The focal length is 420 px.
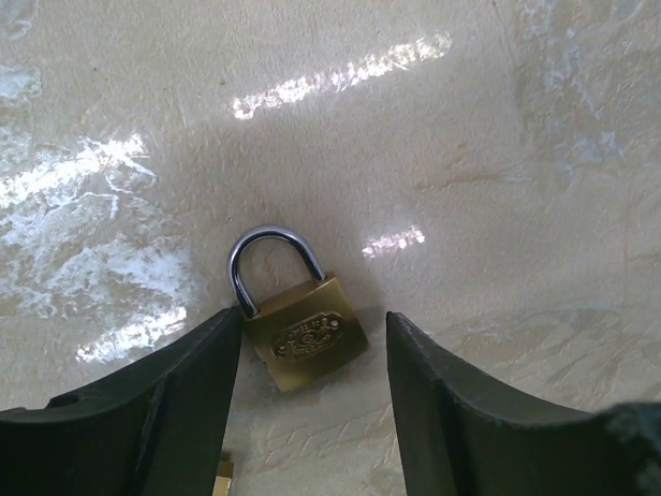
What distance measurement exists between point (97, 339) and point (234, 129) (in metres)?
0.088

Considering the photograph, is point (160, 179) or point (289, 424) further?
point (289, 424)

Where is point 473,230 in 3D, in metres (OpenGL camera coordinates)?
(0.054, 0.007, -0.156)

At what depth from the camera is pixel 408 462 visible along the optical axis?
107 millimetres

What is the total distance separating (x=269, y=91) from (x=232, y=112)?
0.014 m

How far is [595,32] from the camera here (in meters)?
0.144

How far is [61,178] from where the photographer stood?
5.25 inches

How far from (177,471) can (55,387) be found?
0.295ft

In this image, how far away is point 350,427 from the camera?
16.9 centimetres

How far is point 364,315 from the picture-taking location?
15.8cm

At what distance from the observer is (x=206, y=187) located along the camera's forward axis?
14.0cm

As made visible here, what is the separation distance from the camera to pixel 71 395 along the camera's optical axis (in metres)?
0.076

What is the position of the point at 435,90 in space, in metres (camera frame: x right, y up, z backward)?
(0.036, 0.054, -0.142)

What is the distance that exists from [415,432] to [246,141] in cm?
10.0

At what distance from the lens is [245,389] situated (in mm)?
159

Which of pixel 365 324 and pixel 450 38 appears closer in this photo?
pixel 450 38

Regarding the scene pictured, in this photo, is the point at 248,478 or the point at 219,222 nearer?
the point at 219,222

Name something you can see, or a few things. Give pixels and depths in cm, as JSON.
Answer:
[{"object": "table", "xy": [468, 119], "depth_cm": 14.6}, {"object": "padlock", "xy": [302, 329], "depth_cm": 14.4}]
